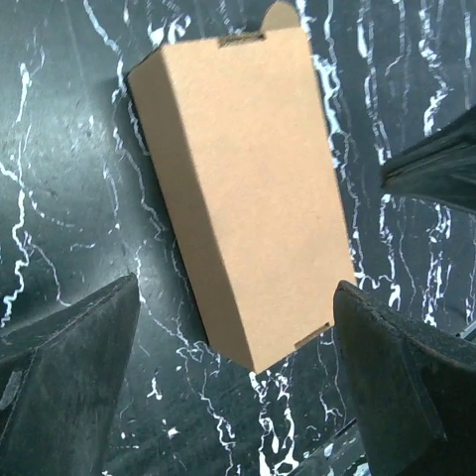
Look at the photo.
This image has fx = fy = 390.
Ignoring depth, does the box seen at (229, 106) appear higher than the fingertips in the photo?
yes

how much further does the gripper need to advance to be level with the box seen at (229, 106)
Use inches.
3.9

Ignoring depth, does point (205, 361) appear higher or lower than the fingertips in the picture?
lower

